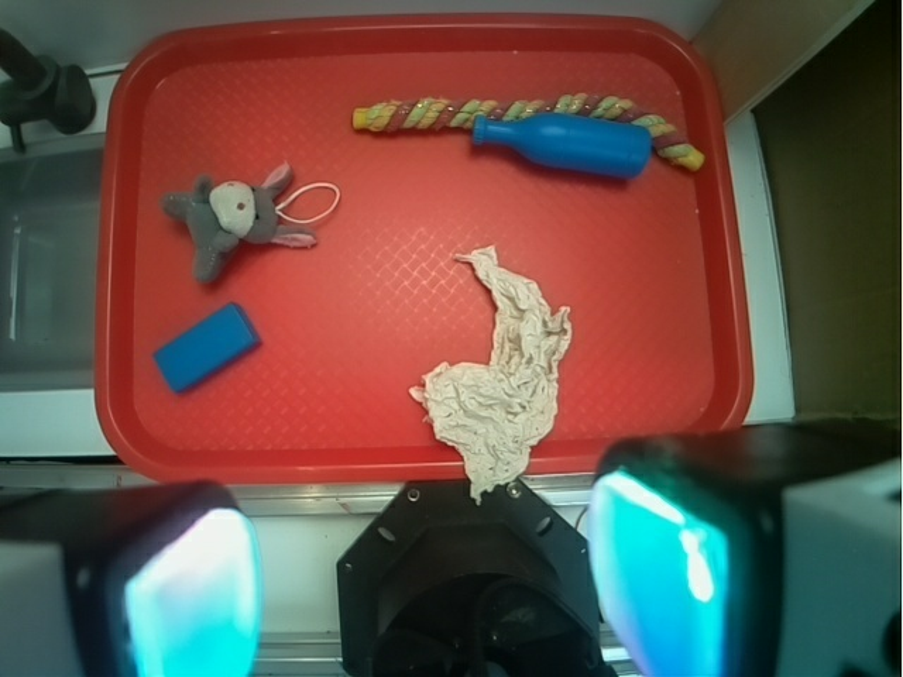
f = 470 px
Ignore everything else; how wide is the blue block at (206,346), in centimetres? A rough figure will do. I'd put it at 3 cm.
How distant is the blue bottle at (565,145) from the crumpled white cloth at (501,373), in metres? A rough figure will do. roughly 0.14 m
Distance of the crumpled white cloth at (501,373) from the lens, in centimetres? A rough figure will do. 28 cm from the camera.
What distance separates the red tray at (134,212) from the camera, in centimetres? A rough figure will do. It's roughly 29 cm from the lens.
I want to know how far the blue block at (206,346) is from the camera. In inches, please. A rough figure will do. Estimated at 11 in.
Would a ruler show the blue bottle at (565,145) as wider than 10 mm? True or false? true
